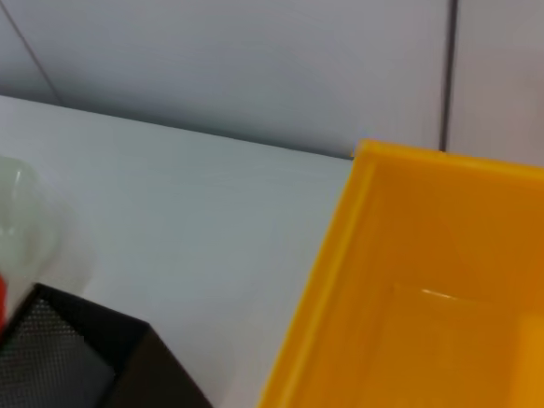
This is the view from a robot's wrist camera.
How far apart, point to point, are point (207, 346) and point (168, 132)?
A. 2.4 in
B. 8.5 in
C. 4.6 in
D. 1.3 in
B.
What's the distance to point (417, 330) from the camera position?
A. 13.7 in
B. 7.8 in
A.
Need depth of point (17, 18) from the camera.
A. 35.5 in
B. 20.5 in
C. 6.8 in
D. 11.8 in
B.
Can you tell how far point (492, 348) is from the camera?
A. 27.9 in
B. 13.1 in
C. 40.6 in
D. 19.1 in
B.
